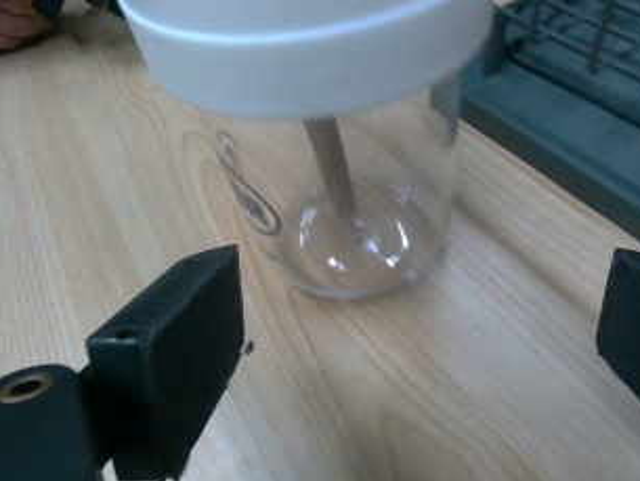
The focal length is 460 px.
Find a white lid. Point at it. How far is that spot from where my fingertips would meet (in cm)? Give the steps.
Where the fingertips would meet: at (411, 278), depth ≈ 11.2 cm
White lid: at (257, 57), depth ≈ 8.1 cm
Forward = object depth - fingertip depth = 8.1 - 11.2 = -3.1 cm
Right of the fingertips ≈ -3.0 cm
Down from the fingertips ≈ -4.1 cm
Straight-line distance = sqrt(forward^2 + right^2 + down^2) = sqrt((-3.1)^2 + (-3.0)^2 + (-4.1)^2) = 6.0 cm
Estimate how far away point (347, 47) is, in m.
0.081
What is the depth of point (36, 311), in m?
0.173
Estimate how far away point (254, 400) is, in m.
0.144
